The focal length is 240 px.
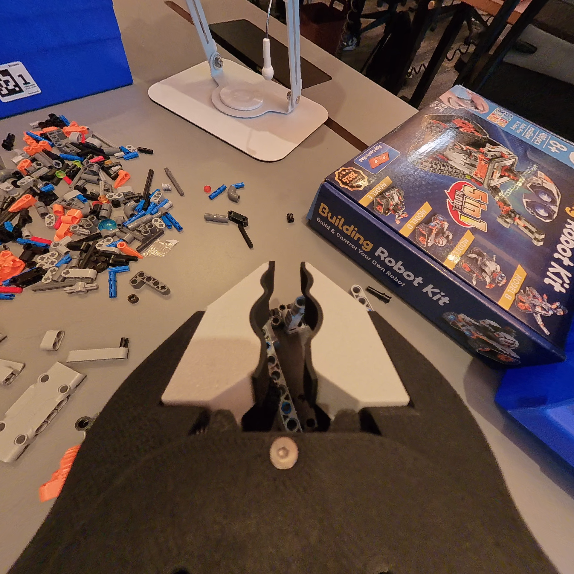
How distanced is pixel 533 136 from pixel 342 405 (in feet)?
1.419

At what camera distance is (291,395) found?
18.9 centimetres

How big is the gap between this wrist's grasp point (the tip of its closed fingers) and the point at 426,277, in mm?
126

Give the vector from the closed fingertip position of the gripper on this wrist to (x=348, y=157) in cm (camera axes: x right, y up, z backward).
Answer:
(8.3, 16.2, -17.8)

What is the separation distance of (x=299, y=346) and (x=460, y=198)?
0.204m

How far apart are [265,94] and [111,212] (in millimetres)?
288

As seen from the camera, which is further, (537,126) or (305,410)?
(537,126)

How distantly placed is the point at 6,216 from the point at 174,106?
9.31 inches

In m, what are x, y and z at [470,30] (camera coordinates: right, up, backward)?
(1.974, 2.758, -2.591)

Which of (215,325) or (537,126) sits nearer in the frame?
(215,325)

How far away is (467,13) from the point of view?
1234mm

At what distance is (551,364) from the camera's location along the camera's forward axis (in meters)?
0.175

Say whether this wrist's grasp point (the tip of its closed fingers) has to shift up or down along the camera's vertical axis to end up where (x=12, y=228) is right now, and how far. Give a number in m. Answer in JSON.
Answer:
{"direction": "up", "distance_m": 0.038}

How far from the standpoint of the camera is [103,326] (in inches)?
7.67

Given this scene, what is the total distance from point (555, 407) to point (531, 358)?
1.51 inches

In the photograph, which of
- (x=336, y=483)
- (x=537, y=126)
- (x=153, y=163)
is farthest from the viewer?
(x=537, y=126)

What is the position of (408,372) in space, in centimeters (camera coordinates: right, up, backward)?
(3.6, -2.5, -7.1)

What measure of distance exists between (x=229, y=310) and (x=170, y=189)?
232 millimetres

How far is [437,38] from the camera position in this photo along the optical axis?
251.6 centimetres

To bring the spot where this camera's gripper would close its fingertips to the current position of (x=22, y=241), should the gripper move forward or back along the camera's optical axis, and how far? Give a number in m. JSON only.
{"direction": "forward", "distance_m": 0.059}

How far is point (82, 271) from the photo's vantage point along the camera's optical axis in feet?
0.670

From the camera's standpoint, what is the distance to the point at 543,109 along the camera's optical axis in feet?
2.708

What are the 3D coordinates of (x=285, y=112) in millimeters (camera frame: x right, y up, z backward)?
(-2, 252, -348)

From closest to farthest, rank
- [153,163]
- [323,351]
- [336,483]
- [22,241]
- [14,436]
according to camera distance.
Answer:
[336,483], [323,351], [14,436], [22,241], [153,163]

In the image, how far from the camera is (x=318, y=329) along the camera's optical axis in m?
0.091

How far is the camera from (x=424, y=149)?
0.255 metres

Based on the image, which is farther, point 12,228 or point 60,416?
point 12,228
